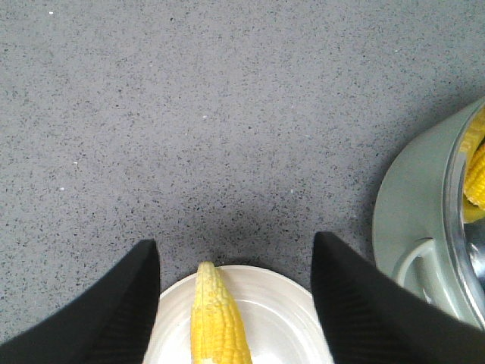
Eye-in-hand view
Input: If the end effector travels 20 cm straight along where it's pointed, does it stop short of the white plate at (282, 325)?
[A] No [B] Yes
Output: A
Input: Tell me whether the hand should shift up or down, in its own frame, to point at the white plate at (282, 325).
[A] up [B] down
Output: B
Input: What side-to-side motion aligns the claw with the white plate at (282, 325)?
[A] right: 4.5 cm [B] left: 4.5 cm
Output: A
